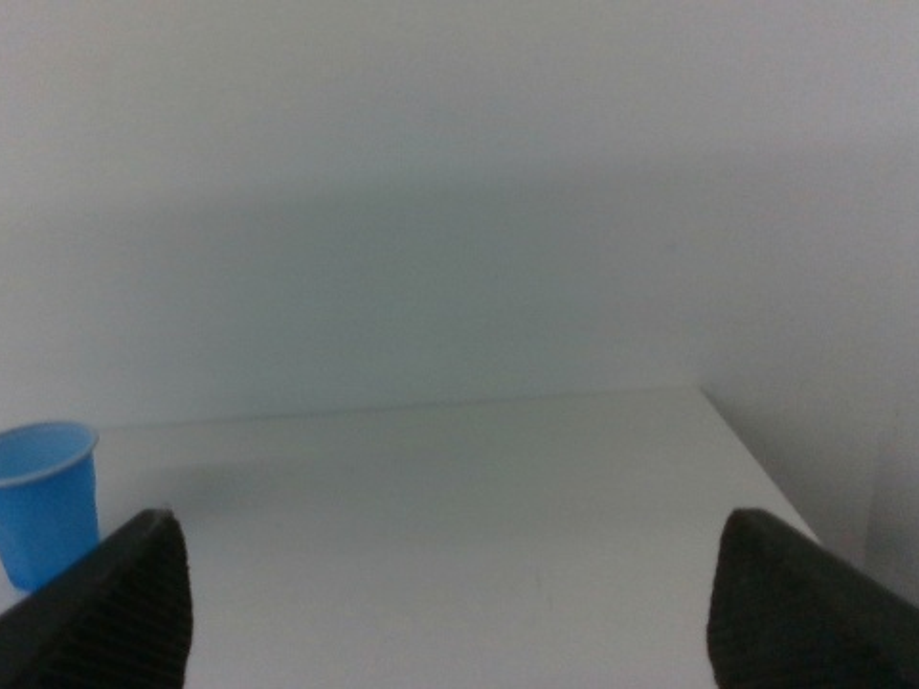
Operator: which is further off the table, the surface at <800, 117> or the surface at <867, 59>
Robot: surface at <867, 59>
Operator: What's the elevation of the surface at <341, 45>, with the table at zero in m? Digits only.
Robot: 0.28
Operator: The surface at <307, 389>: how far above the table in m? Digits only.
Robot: 0.03
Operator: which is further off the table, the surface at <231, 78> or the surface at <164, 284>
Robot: surface at <231, 78>
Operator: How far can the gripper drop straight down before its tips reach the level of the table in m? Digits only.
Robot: 0.20
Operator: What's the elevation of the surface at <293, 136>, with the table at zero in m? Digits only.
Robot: 0.22
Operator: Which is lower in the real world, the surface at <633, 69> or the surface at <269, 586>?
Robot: surface at <269, 586>
